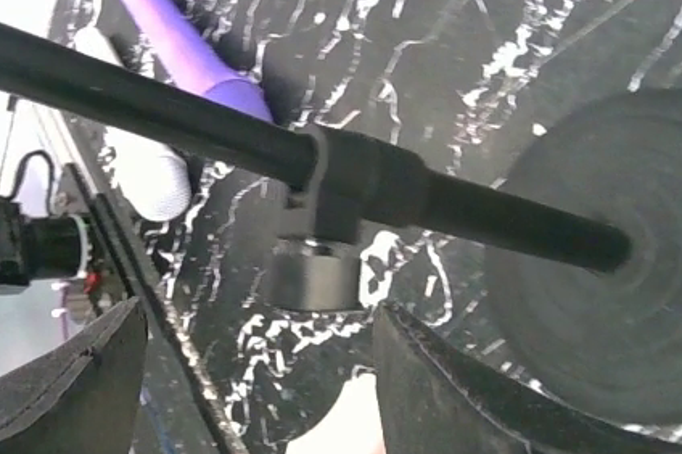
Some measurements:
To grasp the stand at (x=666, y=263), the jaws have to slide right.
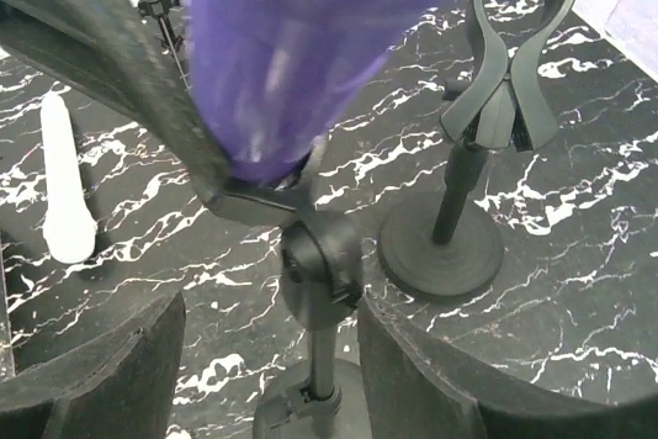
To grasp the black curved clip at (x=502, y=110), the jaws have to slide right.
